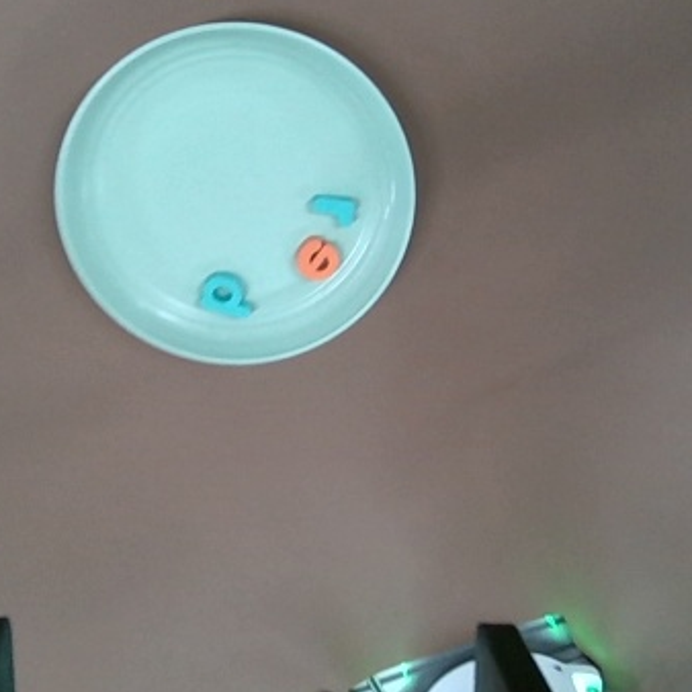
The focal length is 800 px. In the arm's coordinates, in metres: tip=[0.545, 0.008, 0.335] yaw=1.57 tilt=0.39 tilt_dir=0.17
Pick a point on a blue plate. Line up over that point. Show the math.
Blue plate: pixel (232, 144)
Where the gripper would land: (237, 184)
Gap right in the image ≈ -0.002 m
Gap up in the image ≈ 0.023 m
Image right, in the arm's axes = (cos(yaw), sin(yaw)) = (cos(1.57), sin(1.57)) = (0.001, 1.000)
Image up, in the arm's axes = (-sin(yaw), cos(yaw)) = (-1.000, 0.001)
Move = gap right * image right + gap up * image up = -0.002 * (0.001, 1.000) + 0.023 * (-1.000, 0.001) = (-0.023, -0.002) m
Goal = tip + move = (0.545, 0.008) + (-0.023, -0.002) = (0.522, 0.006) m
Length of the move = sqrt((-0.023)^2 + (-0.002)^2) = 0.023 m
Lined up before the move (within 0.02 m)? 0.023 >= 0.02, so no
